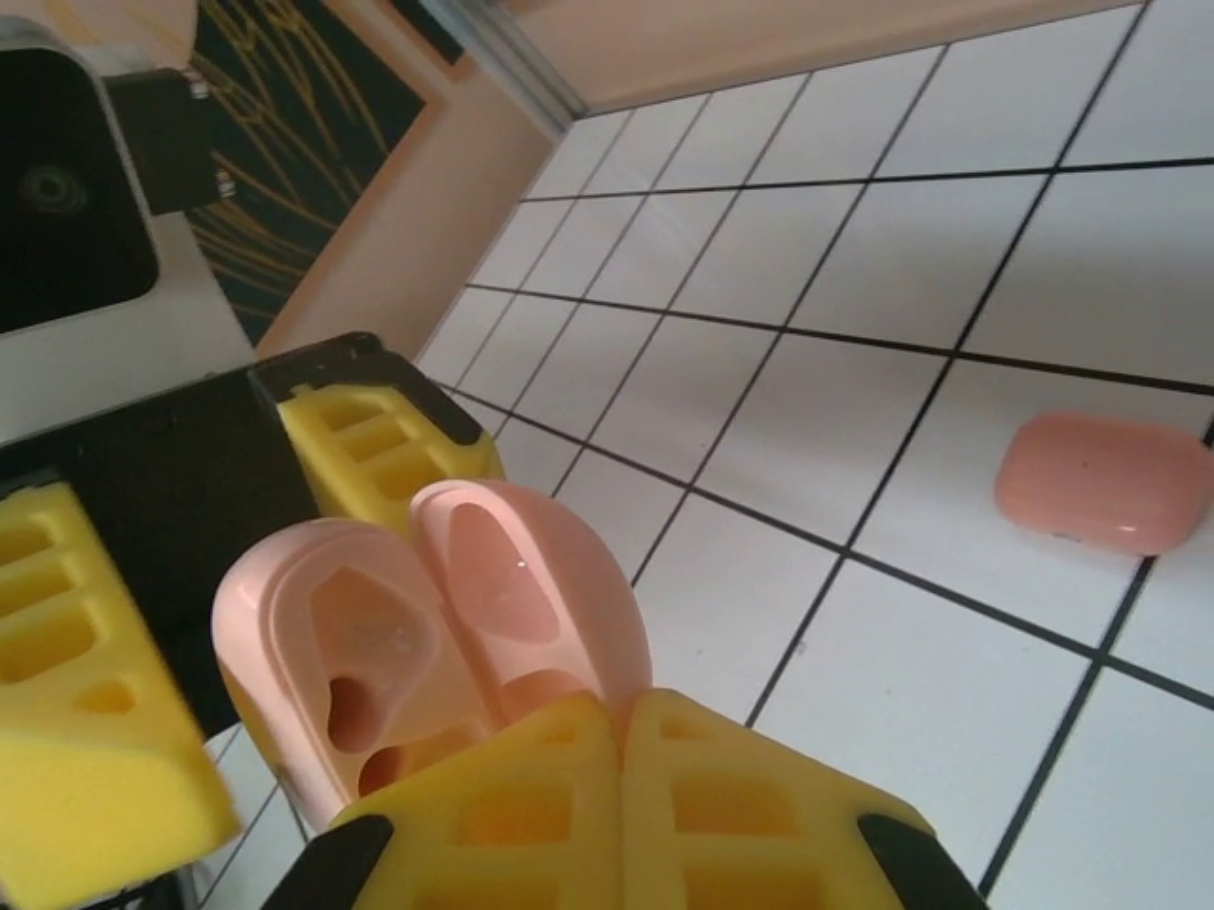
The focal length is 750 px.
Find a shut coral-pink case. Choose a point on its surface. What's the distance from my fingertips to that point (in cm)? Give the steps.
Where the fingertips would meet: pixel (623, 739), depth ≈ 9.3 cm
Shut coral-pink case: pixel (1104, 482), depth ≈ 24.1 cm
Ahead = object depth − fingertip depth = 24.1 − 9.3 = 14.8 cm
Right of the fingertips ≈ 16.0 cm
Down from the fingertips ≈ -2.8 cm
Distance = √(ahead² + right² + down²) = √(14.8² + 16.0² + (-2.8)²) = 22.0 cm
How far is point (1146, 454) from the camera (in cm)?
23.7
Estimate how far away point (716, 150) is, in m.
0.538
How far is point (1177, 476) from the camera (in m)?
0.230
